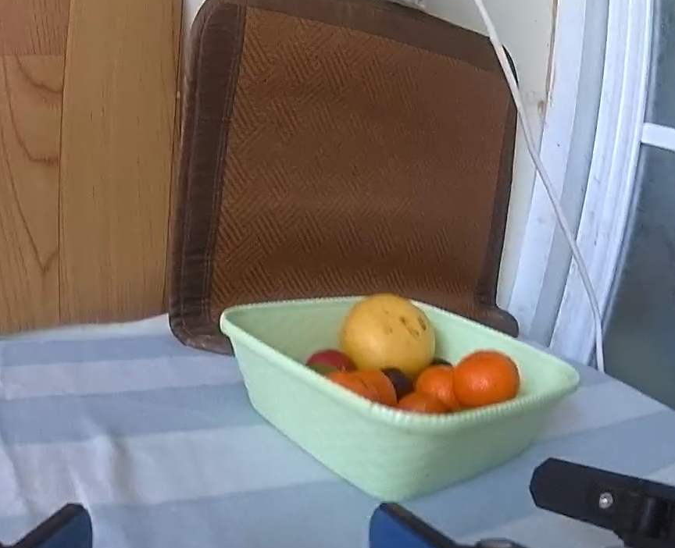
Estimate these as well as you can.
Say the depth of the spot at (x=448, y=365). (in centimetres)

Maybe 38.6 cm.

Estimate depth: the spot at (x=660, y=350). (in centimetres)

That's 56.8 cm.

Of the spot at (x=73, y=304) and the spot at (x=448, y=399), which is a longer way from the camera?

I'd go with the spot at (x=73, y=304).

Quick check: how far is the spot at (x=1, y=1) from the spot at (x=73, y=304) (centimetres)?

About 25.2 cm, straight-line.

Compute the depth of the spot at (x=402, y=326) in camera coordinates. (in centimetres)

The camera is 37.0 cm from the spot at (x=402, y=326).

